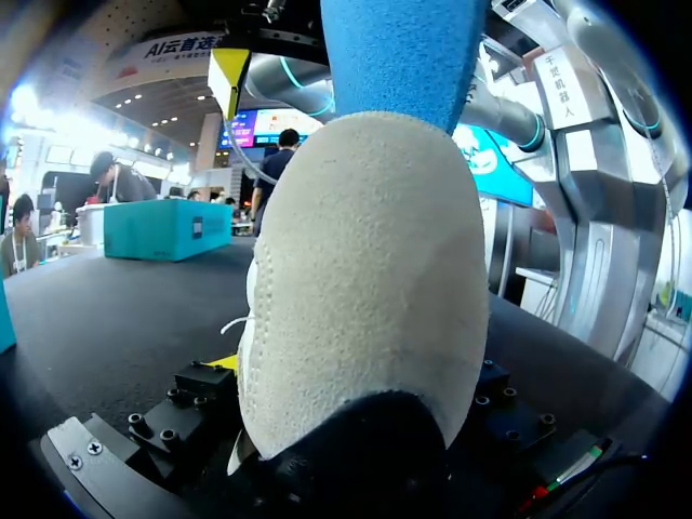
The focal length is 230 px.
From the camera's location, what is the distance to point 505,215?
164.6 centimetres

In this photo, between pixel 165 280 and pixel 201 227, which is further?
pixel 201 227

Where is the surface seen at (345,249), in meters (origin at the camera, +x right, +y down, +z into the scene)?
(0.000, -0.003, 0.046)

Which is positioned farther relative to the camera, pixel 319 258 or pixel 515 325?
pixel 515 325

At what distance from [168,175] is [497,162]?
7.046 meters

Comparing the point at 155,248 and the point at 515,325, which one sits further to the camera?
the point at 155,248

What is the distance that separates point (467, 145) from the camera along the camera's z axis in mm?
1366

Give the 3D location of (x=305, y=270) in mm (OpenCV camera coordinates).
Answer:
(-8, 1, 48)

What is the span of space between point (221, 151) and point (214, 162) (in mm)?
324

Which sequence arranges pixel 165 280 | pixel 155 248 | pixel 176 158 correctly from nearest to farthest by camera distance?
pixel 165 280 < pixel 155 248 < pixel 176 158

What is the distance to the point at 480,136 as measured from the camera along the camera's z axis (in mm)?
1329

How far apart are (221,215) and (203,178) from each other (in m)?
5.143

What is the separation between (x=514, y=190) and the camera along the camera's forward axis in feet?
4.511

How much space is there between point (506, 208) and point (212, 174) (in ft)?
18.128

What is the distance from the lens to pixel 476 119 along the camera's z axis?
36.8 centimetres

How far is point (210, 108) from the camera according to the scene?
433.7 centimetres

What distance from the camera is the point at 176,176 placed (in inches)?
183.32

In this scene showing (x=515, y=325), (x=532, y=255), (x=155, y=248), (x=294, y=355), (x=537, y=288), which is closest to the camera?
(x=294, y=355)

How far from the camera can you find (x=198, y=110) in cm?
427.1

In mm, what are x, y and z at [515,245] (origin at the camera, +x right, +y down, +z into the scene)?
(1495, -162, 1593)

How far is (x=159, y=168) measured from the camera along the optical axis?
4.393m

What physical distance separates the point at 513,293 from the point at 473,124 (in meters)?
1.829
